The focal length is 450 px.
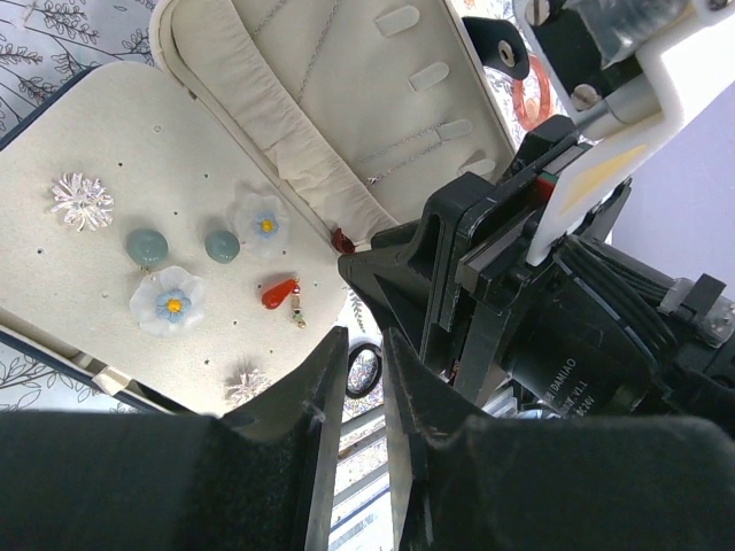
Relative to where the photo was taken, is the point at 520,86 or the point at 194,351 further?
the point at 520,86

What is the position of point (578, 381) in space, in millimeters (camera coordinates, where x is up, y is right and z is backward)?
(-30, 61, -131)

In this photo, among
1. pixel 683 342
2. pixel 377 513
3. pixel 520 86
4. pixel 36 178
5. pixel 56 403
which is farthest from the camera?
pixel 520 86

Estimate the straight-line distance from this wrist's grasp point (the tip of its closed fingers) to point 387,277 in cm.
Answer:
5.2

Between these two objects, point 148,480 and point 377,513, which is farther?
point 377,513

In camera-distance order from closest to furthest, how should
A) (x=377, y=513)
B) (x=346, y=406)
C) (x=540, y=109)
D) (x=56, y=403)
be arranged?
1. (x=56, y=403)
2. (x=346, y=406)
3. (x=377, y=513)
4. (x=540, y=109)

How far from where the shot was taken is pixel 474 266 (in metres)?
0.11

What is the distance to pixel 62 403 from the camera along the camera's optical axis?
18.6 cm

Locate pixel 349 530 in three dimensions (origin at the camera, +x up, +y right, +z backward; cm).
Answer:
(-17.6, -1.4, -31.3)

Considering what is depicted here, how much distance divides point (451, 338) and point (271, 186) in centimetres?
11.2

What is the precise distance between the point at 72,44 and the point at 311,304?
151mm

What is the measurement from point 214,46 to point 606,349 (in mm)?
179

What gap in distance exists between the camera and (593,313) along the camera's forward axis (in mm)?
128

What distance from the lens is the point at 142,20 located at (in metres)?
0.20

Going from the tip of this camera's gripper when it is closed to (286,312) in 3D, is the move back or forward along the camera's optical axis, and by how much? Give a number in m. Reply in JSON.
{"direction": "forward", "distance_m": 0.073}

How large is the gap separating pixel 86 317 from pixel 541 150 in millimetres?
169

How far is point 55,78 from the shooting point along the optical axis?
0.18 meters

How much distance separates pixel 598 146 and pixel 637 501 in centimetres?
8.7

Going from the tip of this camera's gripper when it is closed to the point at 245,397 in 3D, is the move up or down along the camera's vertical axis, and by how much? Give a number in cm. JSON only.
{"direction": "down", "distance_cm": 3.6}

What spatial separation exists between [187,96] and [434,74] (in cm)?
10.1

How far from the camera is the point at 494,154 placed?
0.20 meters

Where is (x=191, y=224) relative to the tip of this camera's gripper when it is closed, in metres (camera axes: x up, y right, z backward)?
(0.042, -0.070, -0.035)

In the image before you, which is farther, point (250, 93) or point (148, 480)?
point (250, 93)

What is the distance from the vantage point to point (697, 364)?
4.54 inches

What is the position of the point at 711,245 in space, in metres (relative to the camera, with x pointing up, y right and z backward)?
(0.055, 0.517, -0.668)

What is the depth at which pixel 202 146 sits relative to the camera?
0.611 ft

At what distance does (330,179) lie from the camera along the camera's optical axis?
214mm
